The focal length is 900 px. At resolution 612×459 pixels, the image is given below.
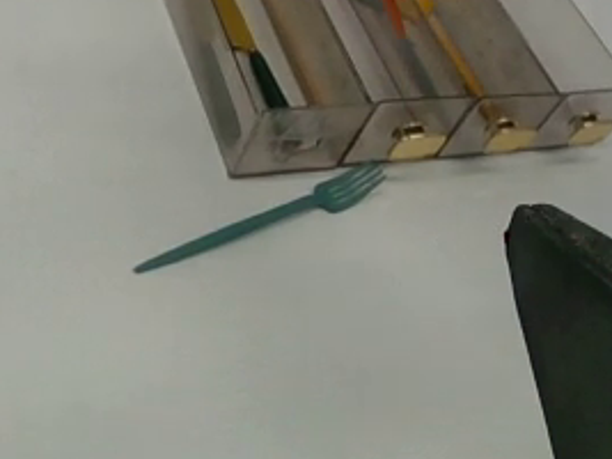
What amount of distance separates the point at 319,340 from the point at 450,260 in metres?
0.117

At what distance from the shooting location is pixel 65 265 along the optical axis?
0.480 m

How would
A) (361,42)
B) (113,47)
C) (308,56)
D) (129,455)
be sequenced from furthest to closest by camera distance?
1. (361,42)
2. (308,56)
3. (113,47)
4. (129,455)

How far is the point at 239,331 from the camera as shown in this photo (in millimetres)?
497

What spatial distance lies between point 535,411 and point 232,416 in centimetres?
18.5

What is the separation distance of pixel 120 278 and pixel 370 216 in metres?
0.170

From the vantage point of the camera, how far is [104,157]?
0.529 m

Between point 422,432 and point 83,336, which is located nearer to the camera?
point 83,336

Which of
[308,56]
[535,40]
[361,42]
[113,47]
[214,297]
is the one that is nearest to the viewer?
[214,297]

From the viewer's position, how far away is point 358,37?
67.3cm

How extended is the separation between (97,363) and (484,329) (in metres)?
0.237

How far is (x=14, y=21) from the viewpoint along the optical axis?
56.1cm

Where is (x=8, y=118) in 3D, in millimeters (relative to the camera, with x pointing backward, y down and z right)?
(-518, -65, -175)

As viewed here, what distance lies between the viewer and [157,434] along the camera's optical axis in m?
0.448

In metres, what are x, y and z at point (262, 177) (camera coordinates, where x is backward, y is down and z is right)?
(-0.563, -0.033, -0.028)

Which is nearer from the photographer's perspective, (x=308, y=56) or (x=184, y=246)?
(x=184, y=246)

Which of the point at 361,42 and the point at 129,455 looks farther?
the point at 361,42

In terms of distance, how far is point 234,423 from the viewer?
1.531 feet

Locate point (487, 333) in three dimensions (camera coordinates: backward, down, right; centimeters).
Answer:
(-55.8, 6.2, 10.9)

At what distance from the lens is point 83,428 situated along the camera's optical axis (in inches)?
17.19

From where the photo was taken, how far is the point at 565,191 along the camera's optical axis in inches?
26.09

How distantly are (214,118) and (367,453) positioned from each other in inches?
8.84

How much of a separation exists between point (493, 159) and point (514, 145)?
1.9 centimetres
